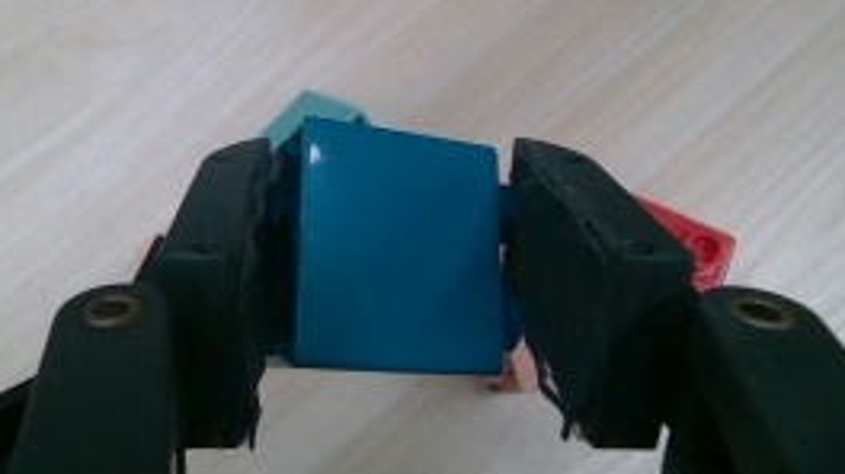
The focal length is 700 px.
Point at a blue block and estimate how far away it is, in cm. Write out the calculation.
Location: (395, 235)
Edge pixels: (396, 368), (406, 134)
Size in pixels = √((406 - 396)² + (368 - 134)²) = 234 px
True size ≈ 3.2 cm
Depth = focal length · true size / size in pixels = 700 · 3.2 / 234 = 9.6 cm
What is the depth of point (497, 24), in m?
0.21
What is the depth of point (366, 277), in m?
0.09
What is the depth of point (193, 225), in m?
0.08
